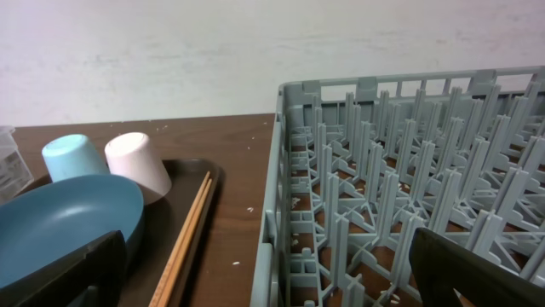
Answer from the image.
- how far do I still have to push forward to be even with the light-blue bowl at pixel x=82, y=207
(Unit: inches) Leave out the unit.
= 8.8
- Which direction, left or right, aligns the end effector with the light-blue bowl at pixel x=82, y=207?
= left
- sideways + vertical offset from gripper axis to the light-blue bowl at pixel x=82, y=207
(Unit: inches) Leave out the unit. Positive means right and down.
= [-9.8, 5.7]
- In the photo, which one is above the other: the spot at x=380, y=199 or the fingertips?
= the spot at x=380, y=199
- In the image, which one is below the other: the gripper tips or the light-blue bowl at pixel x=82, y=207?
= the gripper tips
